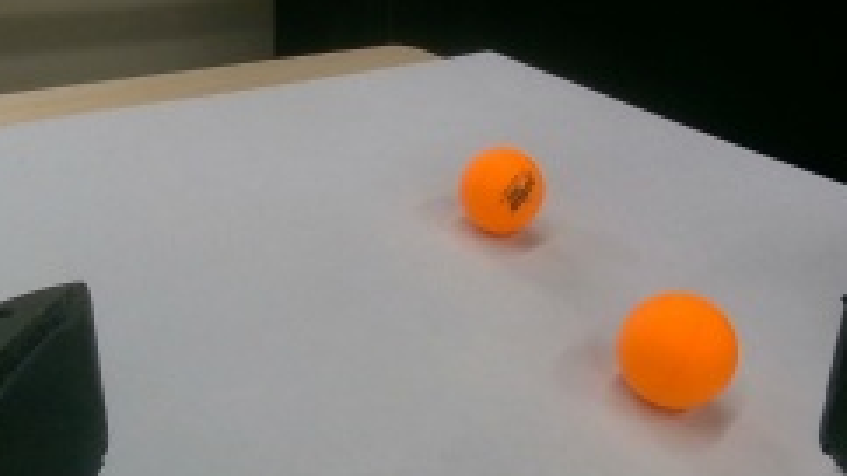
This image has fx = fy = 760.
The orange ball at pixel <680, 341> is roughly four centimetres across.
